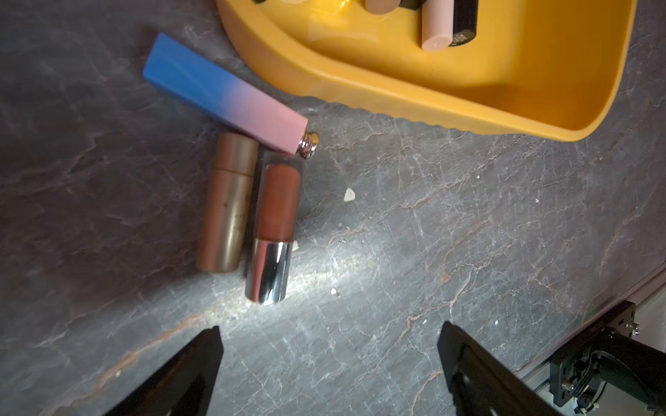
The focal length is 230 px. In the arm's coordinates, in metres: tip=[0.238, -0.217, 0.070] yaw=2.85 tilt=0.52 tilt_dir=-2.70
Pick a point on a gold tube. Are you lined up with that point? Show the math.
Gold tube: at (227, 205)
Where the gripper would land: (293, 277)
Gap right in the picture ≈ -0.036 m
Gap up in the picture ≈ 0.048 m
Picture right, in the arm's axes = (cos(yaw), sin(yaw)) = (cos(2.85), sin(2.85)) = (-0.958, 0.287)
Picture up, in the arm's axes = (-sin(yaw), cos(yaw)) = (-0.287, -0.958)
Move = gap right × picture right + gap up × picture up = -0.036 × (-0.958, 0.287) + 0.048 × (-0.287, -0.958) = (0.021, -0.056) m
Goal = tip + move = (0.238, -0.217) + (0.021, -0.056) = (0.259, -0.273) m
Distance to move = √(0.021² + (-0.056)²) = 0.060 m
Lined up (within 0.02 m)? 0.060 ≥ 0.02, so no
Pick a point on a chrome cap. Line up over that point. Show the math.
Chrome cap: at (271, 272)
Where the gripper would land: (293, 277)
Gap right in the picture ≈ -0.017 m
Gap up in the picture ≈ 0.014 m
Picture right, in the arm's axes = (cos(yaw), sin(yaw)) = (cos(2.85), sin(2.85)) = (-0.958, 0.287)
Picture up, in the arm's axes = (-sin(yaw), cos(yaw)) = (-0.287, -0.958)
Move = gap right × picture right + gap up × picture up = -0.017 × (-0.958, 0.287) + 0.014 × (-0.287, -0.958) = (0.012, -0.018) m
Goal = tip + move = (0.238, -0.217) + (0.012, -0.018) = (0.250, -0.235) m
Distance to move = √(0.012² + (-0.018)²) = 0.022 m
Lined up already (within 0.02 m)? 0.022 ≥ 0.02, so no
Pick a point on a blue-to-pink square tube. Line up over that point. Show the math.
Blue-to-pink square tube: at (225, 96)
Where the gripper would land: (293, 277)
Gap right in the picture ≈ -0.035 m
Gap up in the picture ≈ 0.095 m
Picture right, in the arm's axes = (cos(yaw), sin(yaw)) = (cos(2.85), sin(2.85)) = (-0.958, 0.287)
Picture up, in the arm's axes = (-sin(yaw), cos(yaw)) = (-0.287, -0.958)
Move = gap right × picture right + gap up × picture up = -0.035 × (-0.958, 0.287) + 0.095 × (-0.287, -0.958) = (0.006, -0.101) m
Goal = tip + move = (0.238, -0.217) + (0.006, -0.101) = (0.244, -0.318) m
Distance to move = √(0.006² + (-0.101)²) = 0.101 m
Lined up already (within 0.02 m)? 0.101 ≥ 0.02, so no
